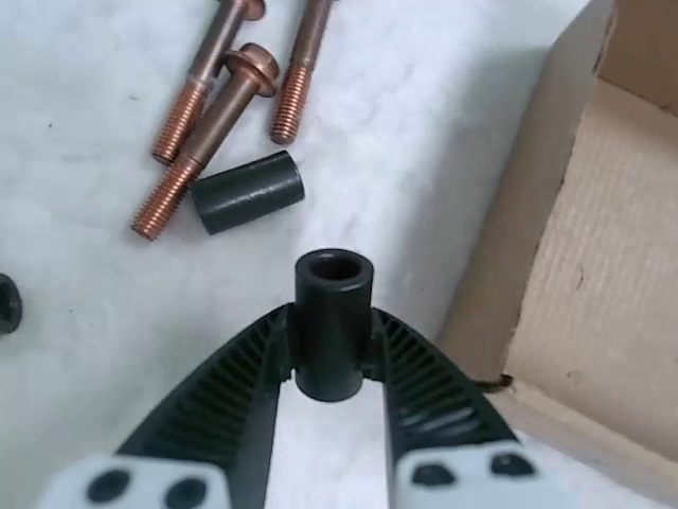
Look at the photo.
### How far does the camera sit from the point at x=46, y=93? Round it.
16 cm

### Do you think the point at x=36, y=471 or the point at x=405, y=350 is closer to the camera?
the point at x=405, y=350

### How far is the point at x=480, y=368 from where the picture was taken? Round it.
13 cm

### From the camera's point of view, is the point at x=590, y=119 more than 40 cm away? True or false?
false

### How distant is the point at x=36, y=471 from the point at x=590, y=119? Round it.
23 cm

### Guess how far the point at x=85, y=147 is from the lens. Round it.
16 cm

